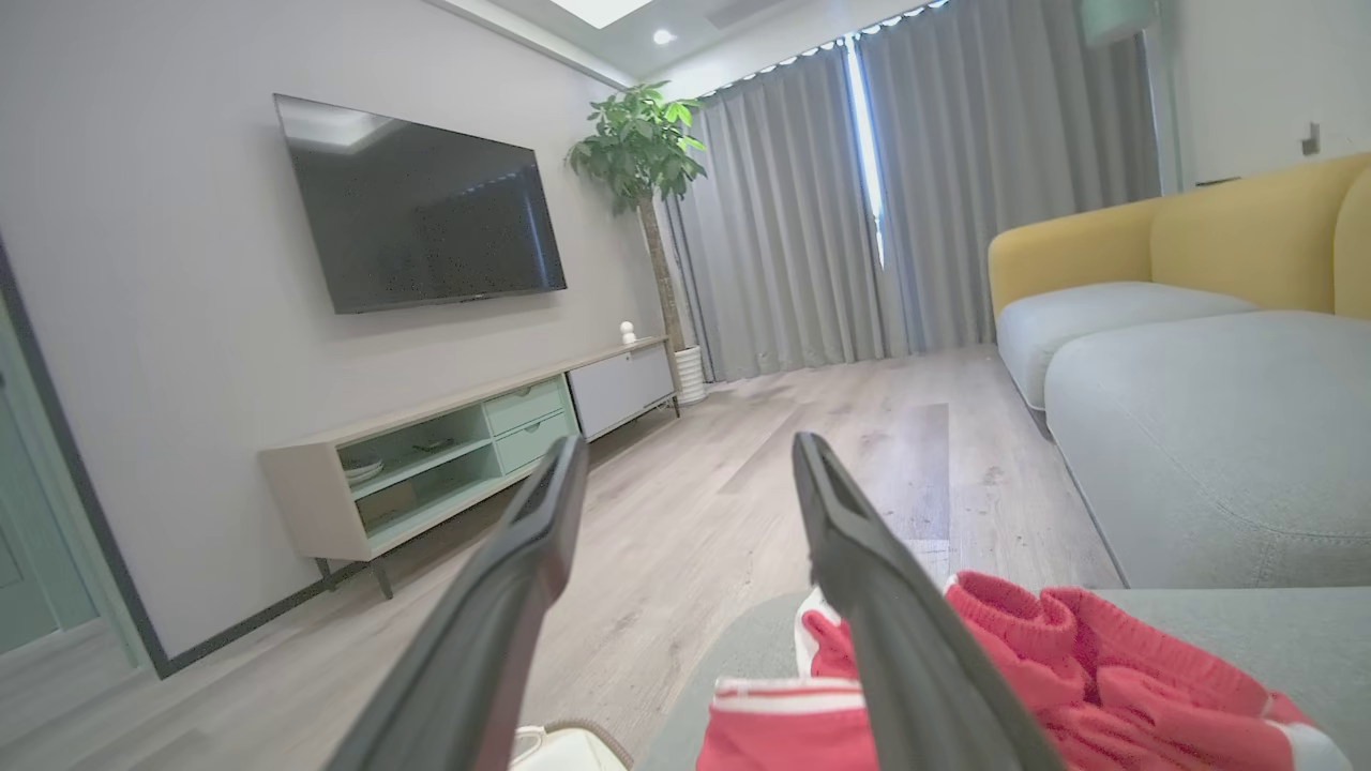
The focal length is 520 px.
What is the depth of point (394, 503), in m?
1.860
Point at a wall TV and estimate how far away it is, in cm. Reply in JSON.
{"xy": [418, 203], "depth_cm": 204.2}
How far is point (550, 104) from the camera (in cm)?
296.2
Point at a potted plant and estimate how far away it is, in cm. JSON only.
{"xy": [637, 140], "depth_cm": 297.0}
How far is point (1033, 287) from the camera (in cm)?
244.0
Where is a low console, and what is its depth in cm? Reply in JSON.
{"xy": [450, 450], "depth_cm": 188.3}
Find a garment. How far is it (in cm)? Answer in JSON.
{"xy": [1071, 686], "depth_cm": 21.4}
